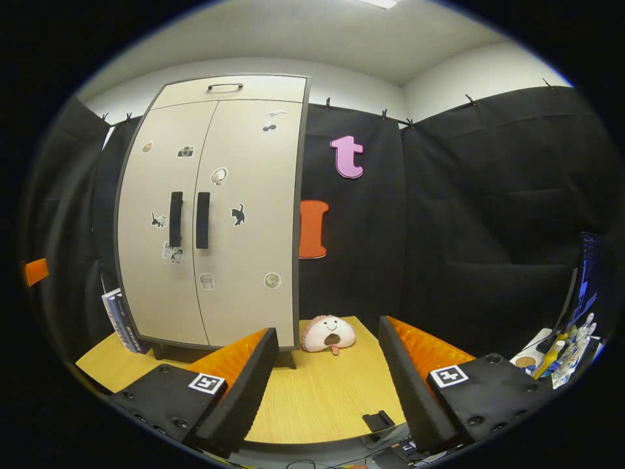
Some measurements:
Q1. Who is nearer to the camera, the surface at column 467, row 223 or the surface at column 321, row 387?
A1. The surface at column 321, row 387.

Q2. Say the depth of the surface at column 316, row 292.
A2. 1.106 meters.

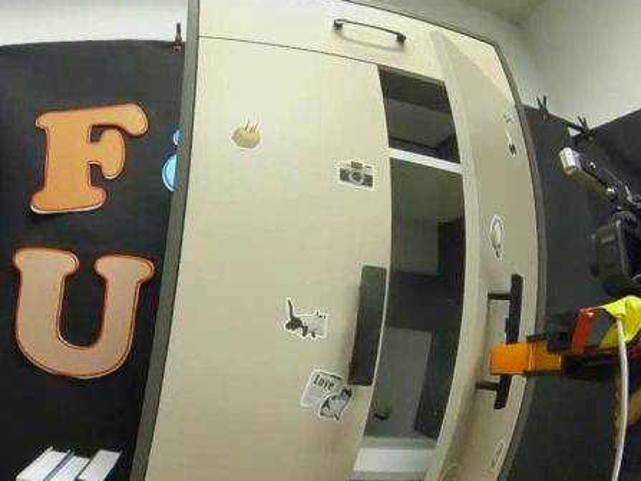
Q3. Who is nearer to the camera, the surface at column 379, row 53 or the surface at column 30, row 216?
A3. The surface at column 379, row 53.

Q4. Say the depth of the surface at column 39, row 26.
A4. 1.033 meters.

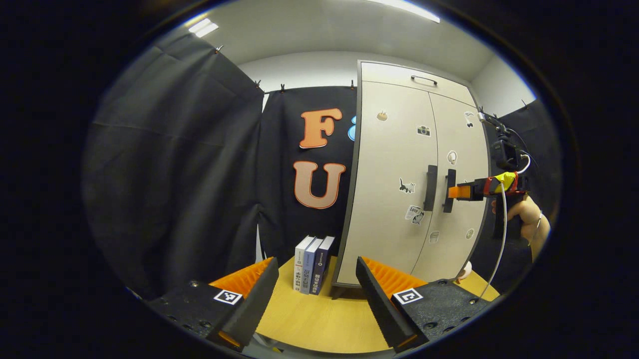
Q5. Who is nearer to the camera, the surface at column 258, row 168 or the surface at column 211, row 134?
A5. The surface at column 211, row 134.

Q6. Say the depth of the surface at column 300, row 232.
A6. 1.047 meters.

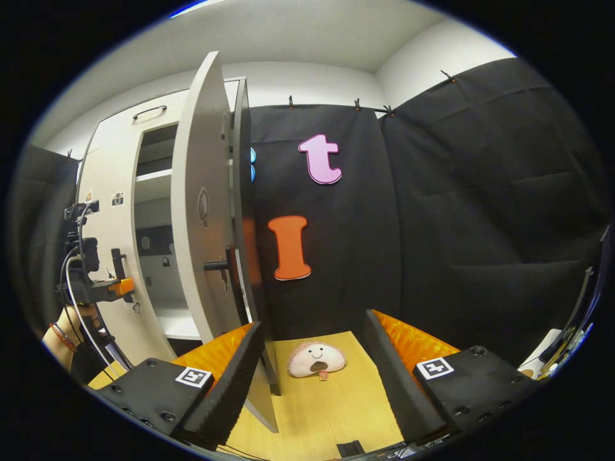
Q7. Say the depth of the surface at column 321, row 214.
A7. 0.377 meters.

